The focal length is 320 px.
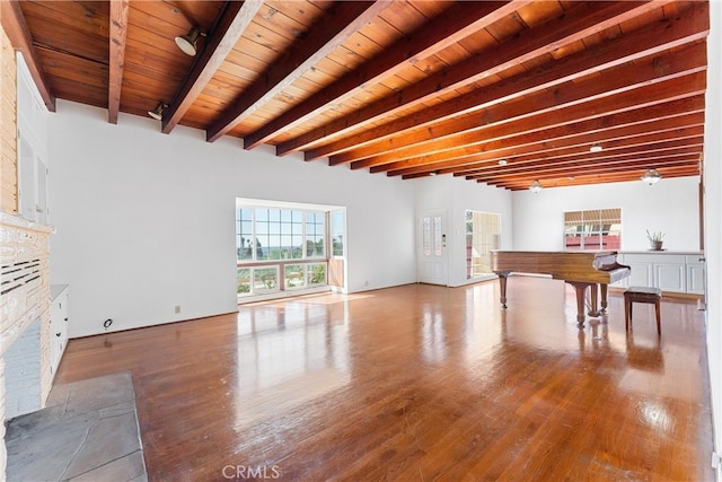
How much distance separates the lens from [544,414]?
7.11 feet

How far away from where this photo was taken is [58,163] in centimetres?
382

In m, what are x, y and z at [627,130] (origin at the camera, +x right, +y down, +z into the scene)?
(3.59, -1.49, 4.36)

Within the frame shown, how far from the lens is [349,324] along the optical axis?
4453 millimetres

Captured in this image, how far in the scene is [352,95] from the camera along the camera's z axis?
3.35m

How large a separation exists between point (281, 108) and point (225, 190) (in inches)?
70.2

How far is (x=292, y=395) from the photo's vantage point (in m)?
2.49

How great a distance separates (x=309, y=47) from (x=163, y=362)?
10.3ft

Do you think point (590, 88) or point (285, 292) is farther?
point (285, 292)

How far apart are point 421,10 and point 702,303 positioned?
6487mm

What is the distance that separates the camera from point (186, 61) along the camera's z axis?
117 inches

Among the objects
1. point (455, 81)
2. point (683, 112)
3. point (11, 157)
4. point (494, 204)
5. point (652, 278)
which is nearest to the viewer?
point (11, 157)

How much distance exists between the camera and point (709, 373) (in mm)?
2711

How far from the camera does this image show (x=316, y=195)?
6246 mm

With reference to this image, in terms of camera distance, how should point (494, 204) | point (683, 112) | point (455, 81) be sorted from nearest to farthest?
point (455, 81)
point (683, 112)
point (494, 204)

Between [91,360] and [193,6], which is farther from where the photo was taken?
[91,360]

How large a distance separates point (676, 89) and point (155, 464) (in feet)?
17.0

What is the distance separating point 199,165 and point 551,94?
4696mm

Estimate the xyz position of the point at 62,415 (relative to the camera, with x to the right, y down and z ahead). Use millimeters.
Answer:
(-2022, 1185, 2193)

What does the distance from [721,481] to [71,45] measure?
16.3 ft

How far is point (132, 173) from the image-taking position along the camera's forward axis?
4.30 m

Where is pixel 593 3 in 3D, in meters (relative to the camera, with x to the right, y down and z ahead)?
(1.55, -1.57, 2.15)

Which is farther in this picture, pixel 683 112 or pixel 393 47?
pixel 683 112
